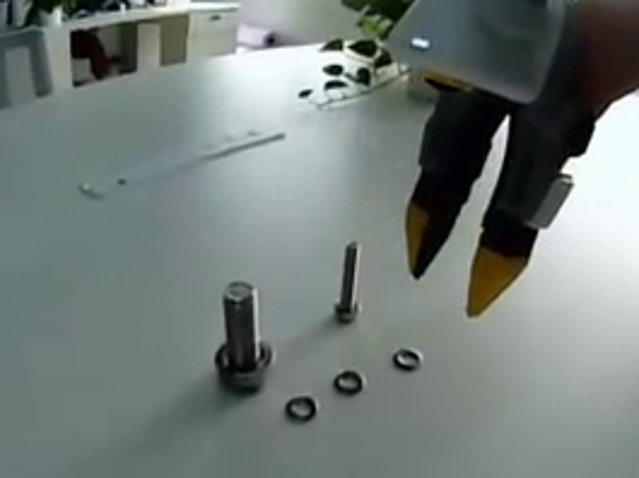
what is distance of the point at 425,196 to the camera
30.0 cm
Can you tell how far the point at 145,165 is from the camera?
62.2 cm
Give the range difference of the point at 283,242 relative to the point at 601,102.
23.1 cm
Checking: how far is the point at 186,49 from my camera right now?
328.3 cm
What depth does the camera see the point at 555,97 at?
22.3 cm
From the camera, how far is the point at 121,324?
35.2 cm
Report the point-to-point distance between the point at 186,49 and the point at 601,102.
346.0 cm
